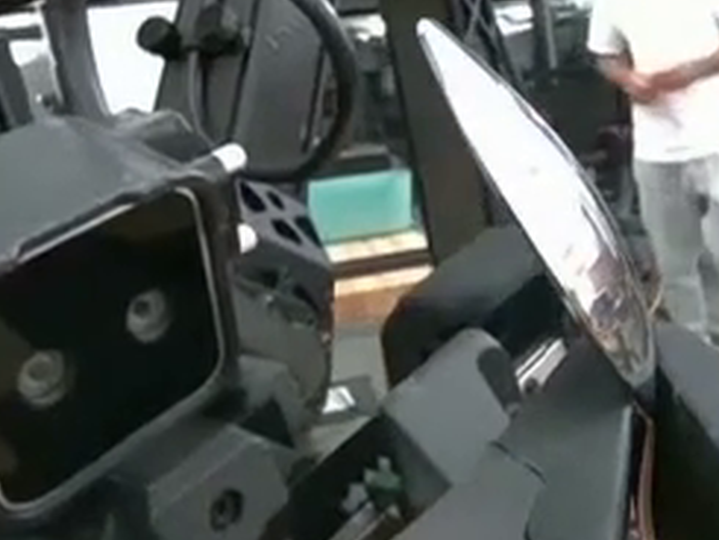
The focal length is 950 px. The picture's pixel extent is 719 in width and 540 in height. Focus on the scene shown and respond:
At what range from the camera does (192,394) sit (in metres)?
0.17

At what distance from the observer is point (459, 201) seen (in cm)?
41.8

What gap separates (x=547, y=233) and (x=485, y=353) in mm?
91

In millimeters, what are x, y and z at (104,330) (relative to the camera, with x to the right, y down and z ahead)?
(-38, 9, 159)

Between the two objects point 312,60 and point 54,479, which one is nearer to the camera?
point 54,479

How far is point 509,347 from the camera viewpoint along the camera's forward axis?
20.9cm

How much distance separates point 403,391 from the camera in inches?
6.63

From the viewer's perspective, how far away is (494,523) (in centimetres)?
6.3

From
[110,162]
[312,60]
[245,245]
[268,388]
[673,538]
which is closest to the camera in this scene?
[673,538]

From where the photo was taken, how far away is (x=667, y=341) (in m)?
0.10

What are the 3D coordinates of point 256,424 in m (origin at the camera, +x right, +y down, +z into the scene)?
(-0.017, 0.027, 0.179)

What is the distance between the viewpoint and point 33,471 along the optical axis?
0.16m

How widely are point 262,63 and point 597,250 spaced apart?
223mm

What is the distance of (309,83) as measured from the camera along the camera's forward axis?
31.0 cm

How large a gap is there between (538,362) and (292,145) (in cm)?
12.7
